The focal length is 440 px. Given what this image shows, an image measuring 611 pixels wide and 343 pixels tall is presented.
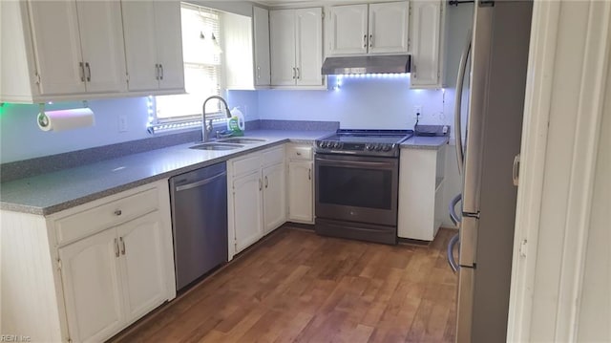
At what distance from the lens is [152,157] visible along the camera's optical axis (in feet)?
10.6

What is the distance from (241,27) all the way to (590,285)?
3925 mm

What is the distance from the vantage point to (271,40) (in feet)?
14.7

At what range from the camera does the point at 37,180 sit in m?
2.55

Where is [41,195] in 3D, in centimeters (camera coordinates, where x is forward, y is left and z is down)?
(221, 132, 12)

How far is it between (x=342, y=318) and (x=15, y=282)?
182 cm

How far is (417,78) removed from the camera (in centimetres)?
397

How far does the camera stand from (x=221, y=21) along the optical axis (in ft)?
14.0

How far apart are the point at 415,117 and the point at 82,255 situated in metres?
3.20

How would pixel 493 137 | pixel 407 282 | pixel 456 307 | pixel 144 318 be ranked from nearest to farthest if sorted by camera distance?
pixel 493 137, pixel 456 307, pixel 144 318, pixel 407 282

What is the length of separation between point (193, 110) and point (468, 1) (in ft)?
8.67

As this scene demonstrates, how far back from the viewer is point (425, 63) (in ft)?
12.9

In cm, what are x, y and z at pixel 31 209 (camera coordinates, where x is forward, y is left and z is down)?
(203, 126, 18)

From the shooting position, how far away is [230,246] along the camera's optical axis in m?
3.53

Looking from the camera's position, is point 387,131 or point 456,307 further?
point 387,131

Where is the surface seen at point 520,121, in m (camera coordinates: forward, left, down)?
(1.70, -0.83, -0.19)

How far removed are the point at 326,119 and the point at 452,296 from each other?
234 centimetres

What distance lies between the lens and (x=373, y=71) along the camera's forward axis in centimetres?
390

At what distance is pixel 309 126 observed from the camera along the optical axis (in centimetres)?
478

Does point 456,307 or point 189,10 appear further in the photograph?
point 189,10

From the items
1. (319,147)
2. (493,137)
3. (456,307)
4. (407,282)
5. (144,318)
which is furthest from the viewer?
(319,147)

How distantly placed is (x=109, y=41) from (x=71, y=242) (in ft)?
4.03

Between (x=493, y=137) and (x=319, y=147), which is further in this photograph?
(x=319, y=147)
